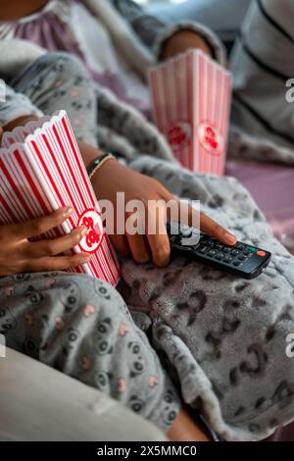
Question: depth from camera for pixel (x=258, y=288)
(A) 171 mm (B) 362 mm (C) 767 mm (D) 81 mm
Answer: C

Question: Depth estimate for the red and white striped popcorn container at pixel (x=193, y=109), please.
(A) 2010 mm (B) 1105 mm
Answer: B

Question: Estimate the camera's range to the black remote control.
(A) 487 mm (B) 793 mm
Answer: B

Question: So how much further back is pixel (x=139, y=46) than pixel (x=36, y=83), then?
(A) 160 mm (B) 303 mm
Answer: B

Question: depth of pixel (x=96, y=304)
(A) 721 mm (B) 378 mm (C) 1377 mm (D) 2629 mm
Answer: A

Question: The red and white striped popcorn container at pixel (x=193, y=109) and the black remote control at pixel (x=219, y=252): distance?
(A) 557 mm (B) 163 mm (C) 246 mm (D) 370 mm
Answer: D

